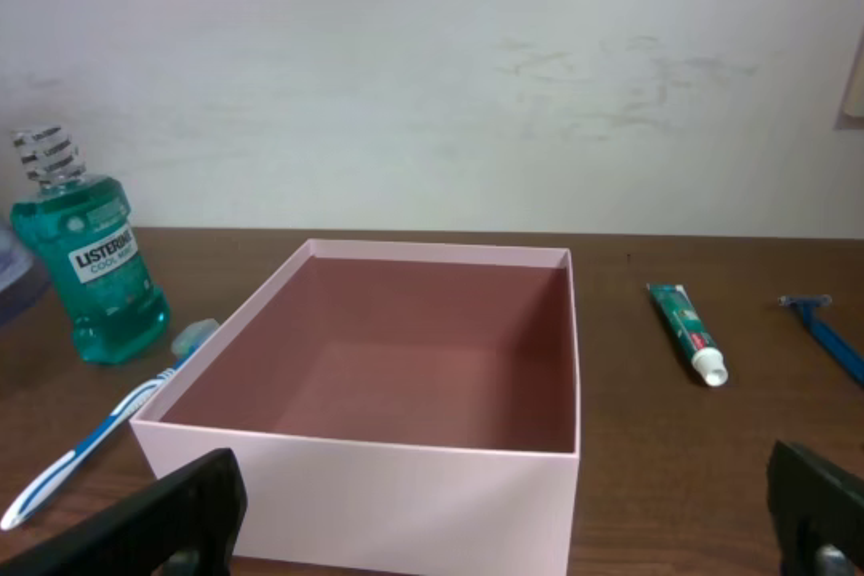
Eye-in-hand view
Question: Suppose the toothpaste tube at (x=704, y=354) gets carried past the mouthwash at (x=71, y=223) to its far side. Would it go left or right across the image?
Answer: left

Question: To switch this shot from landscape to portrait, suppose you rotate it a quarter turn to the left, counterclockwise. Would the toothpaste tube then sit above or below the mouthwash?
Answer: above

